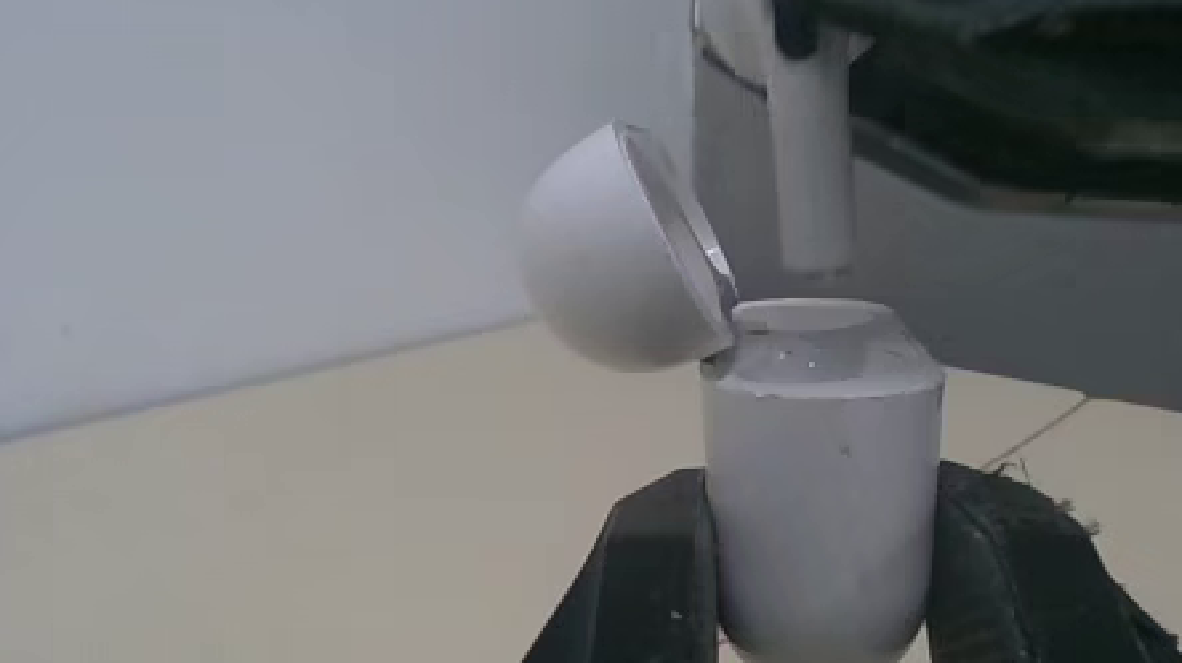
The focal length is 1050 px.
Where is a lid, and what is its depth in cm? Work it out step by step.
Position in the image: (624, 270)
Endpoints: (565, 153), (670, 363)
Span in the image = √((670 − 565)² + (363 − 153)²) = 235 px
Real span ≈ 1.8 cm
Distance = focal length × real span / span in the image = 1050 × 1.8 / 235 = 8.0 cm
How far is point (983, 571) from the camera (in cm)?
7.6
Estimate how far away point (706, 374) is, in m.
0.086
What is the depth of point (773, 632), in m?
0.085
